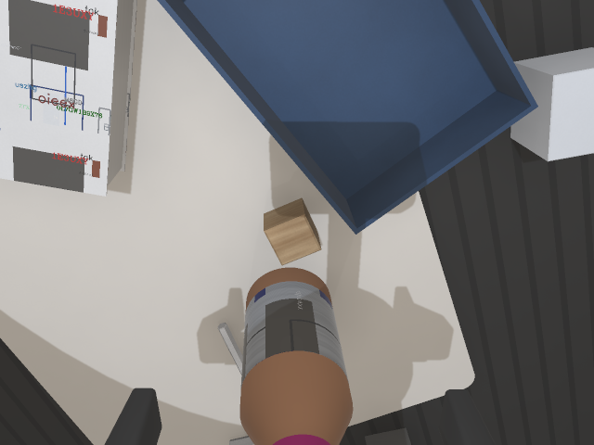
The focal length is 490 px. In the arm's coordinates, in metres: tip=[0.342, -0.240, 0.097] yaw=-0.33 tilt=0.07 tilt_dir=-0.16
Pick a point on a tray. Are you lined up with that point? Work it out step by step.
Tray: pixel (364, 87)
Going straight down, the gripper lands at: (282, 195)
Gap right in the picture ≈ 0.040 m
Gap up in the picture ≈ 0.058 m
Picture right, in the arm's axes = (cos(yaw), sin(yaw)) = (cos(-0.33), sin(-0.33)) = (0.946, -0.324)
Picture up, in the arm's axes = (-sin(yaw), cos(yaw)) = (0.324, 0.946)
Move = gap right × picture right + gap up × picture up = 0.040 × (0.946, -0.324) + 0.058 × (0.324, 0.946) = (0.057, 0.042) m
New position = tip + move = (0.342, -0.240) + (0.057, 0.042) = (0.399, -0.198) m
Distance to move = √(0.057² + 0.042²) = 0.071 m
Lined up (within 0.02 m)? 0.071 ≥ 0.02, so no
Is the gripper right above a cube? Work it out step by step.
Cube: pixel (291, 232)
Going straight down, the gripper lands at: (282, 195)
Gap right in the picture ≈ 0.004 m
Gap up in the picture ≈ -0.010 m
Picture right, in the arm's axes = (cos(yaw), sin(yaw)) = (cos(-0.33), sin(-0.33)) = (0.946, -0.324)
Picture up, in the arm's axes = (-sin(yaw), cos(yaw)) = (0.324, 0.946)
Move = gap right × picture right + gap up × picture up = 0.004 × (0.946, -0.324) + (-0.010) × (0.324, 0.946) = (0.001, -0.011) m
New position = tip + move = (0.342, -0.240) + (0.001, -0.011) = (0.343, -0.251) m
Distance to move = √(0.001² + (-0.011)²) = 0.011 m
Lined up (within 0.02 m)? 0.011 < 0.02, so yes
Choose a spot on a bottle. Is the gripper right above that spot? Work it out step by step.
Bottle: pixel (292, 362)
Going straight down, the gripper lands at: (282, 195)
Gap right in the picture ≈ 0.001 m
Gap up in the picture ≈ -0.046 m
Picture right, in the arm's axes = (cos(yaw), sin(yaw)) = (cos(-0.33), sin(-0.33)) = (0.946, -0.324)
Picture up, in the arm's axes = (-sin(yaw), cos(yaw)) = (0.324, 0.946)
Move = gap right × picture right + gap up × picture up = 0.001 × (0.946, -0.324) + (-0.046) × (0.324, 0.946) = (-0.014, -0.044) m
New position = tip + move = (0.342, -0.240) + (-0.014, -0.044) = (0.328, -0.284) m
Distance to move = √((-0.014)² + (-0.044)²) = 0.046 m
Lined up (within 0.02 m)? 0.046 ≥ 0.02, so no
